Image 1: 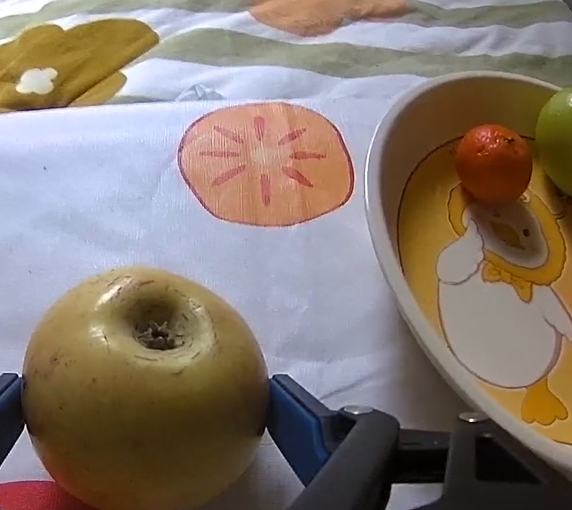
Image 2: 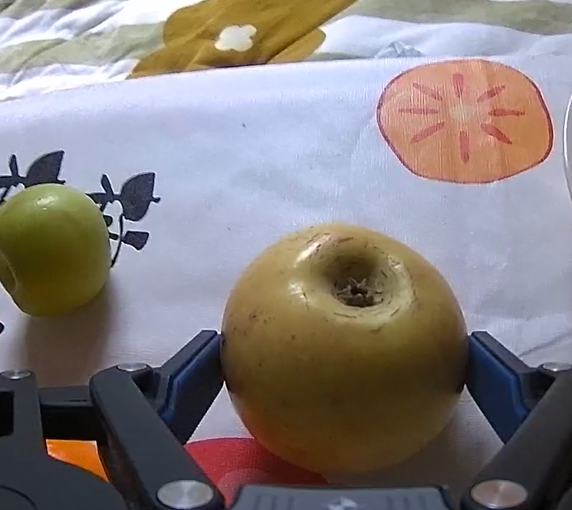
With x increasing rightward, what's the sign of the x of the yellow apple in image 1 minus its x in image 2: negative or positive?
Negative
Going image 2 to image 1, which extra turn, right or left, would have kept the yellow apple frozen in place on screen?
Left
